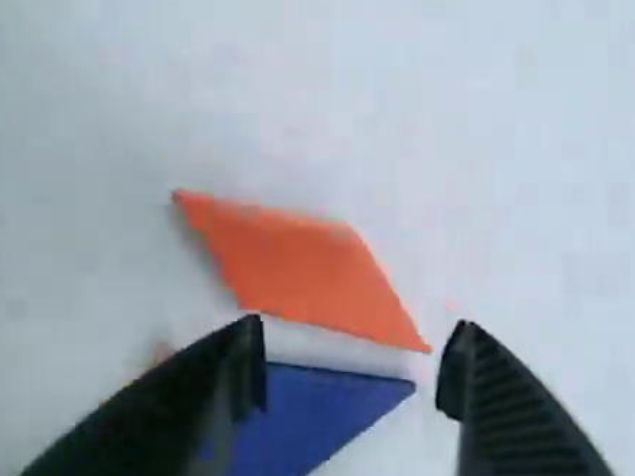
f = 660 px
### Depth of the blue triangle at (298, 424) from the viewer?
(1) 18 cm (2) 48 cm (3) 11 cm (4) 30 cm
(1) 18 cm

### Quick one: depth of the orange parallelogram at (298, 265)?
(1) 18 cm (2) 65 cm (3) 35 cm
(1) 18 cm

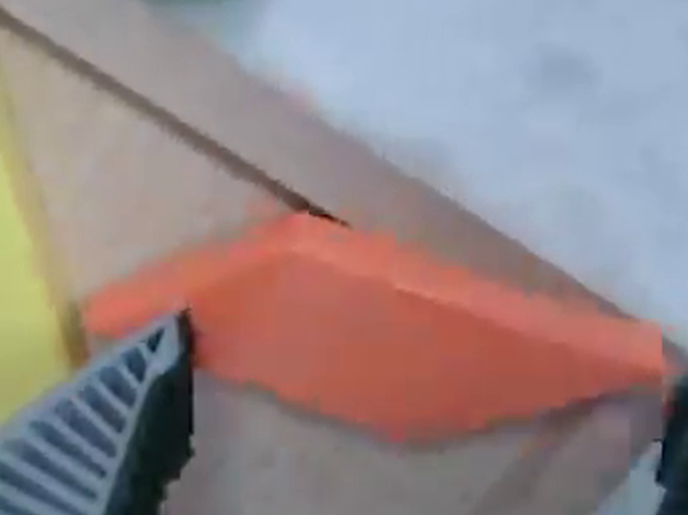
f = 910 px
### Depth of point (325, 401) from the viewer?
(1) 13 cm (2) 6 cm (3) 28 cm
(1) 13 cm

### Quick one: depth of point (329, 429)?
(1) 13 cm (2) 54 cm (3) 26 cm
(1) 13 cm

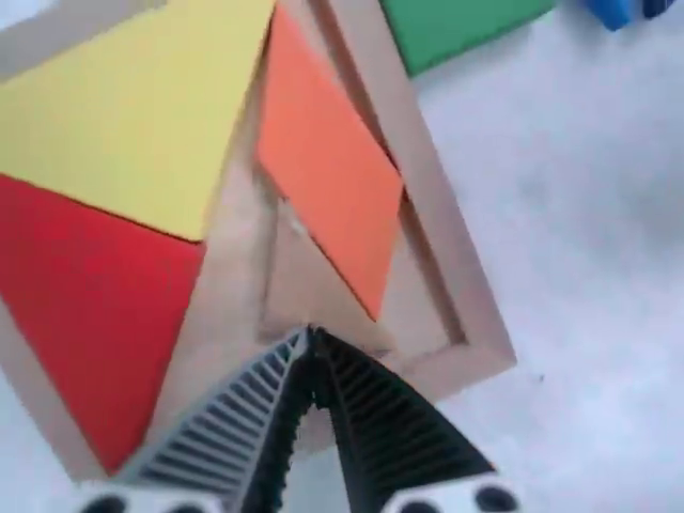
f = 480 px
### Depth of the orange parallelogram at (327, 176) from the viewer?
(1) 11 cm (2) 5 cm
(1) 11 cm

### Quick one: depth of the wooden tray at (434, 219)?
(1) 6 cm (2) 38 cm (3) 20 cm (4) 11 cm
(4) 11 cm

